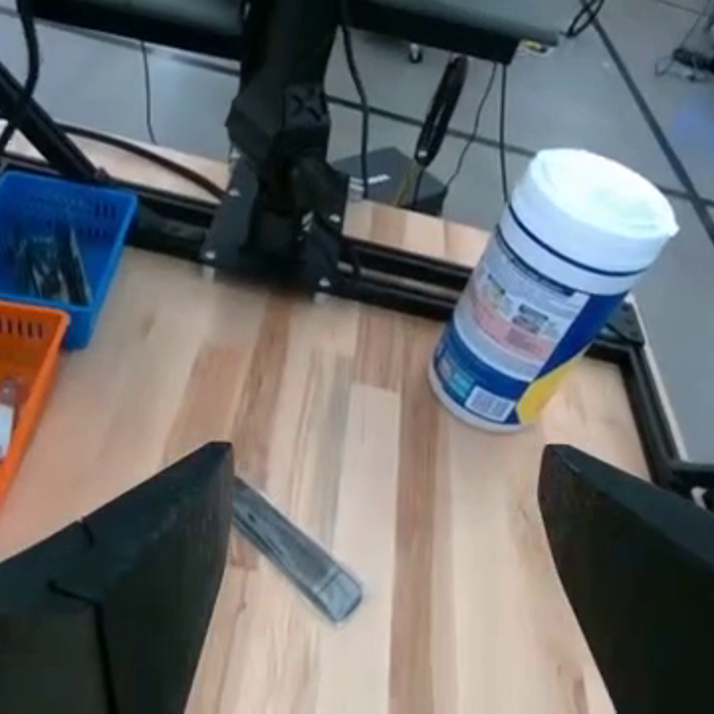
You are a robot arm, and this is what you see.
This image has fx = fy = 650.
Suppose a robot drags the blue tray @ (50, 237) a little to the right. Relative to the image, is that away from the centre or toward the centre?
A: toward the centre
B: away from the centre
A
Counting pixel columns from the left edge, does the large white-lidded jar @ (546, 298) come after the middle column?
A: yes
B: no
A
